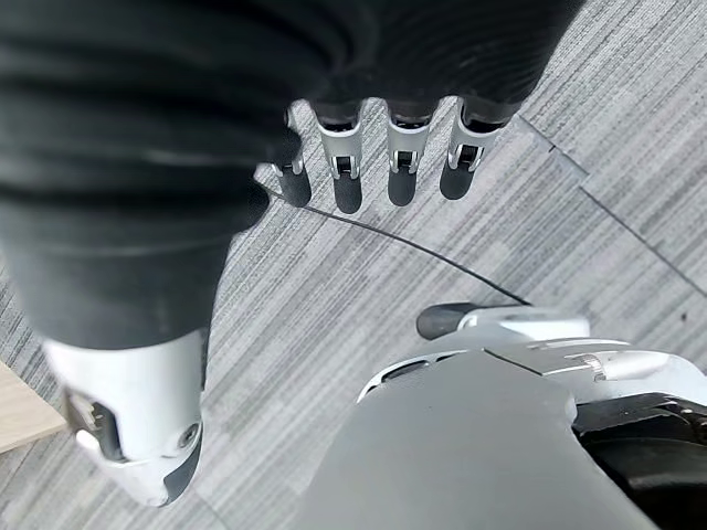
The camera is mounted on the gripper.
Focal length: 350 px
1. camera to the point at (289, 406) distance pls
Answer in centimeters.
67.1 cm.
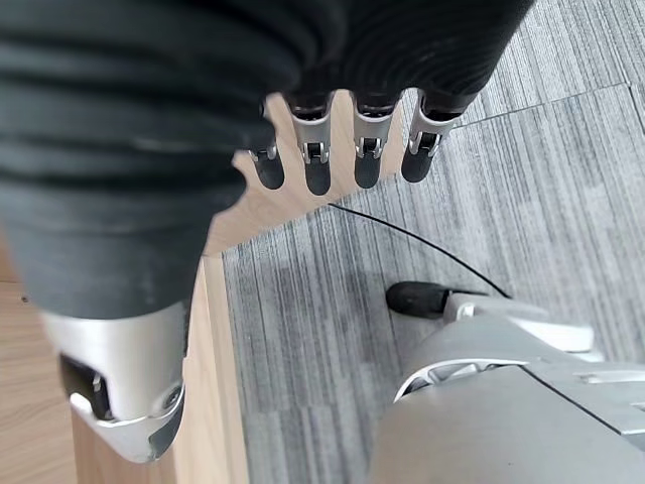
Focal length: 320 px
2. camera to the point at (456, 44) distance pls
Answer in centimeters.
6.5 cm.
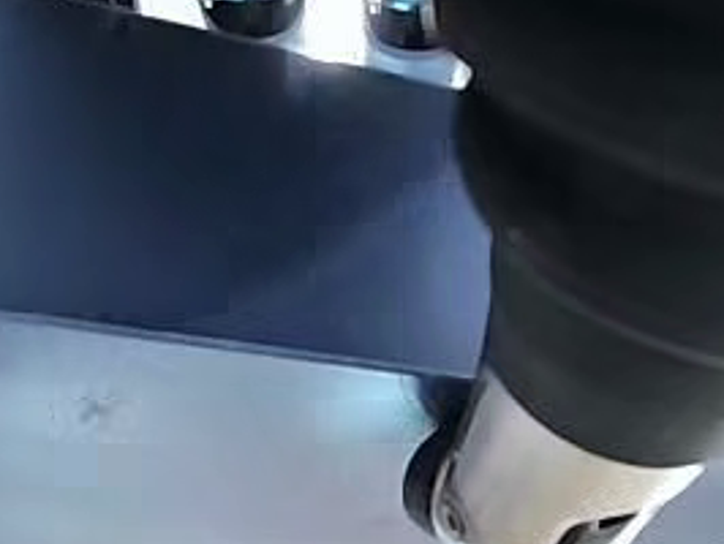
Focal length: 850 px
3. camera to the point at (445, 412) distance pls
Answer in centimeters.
10.7 cm.
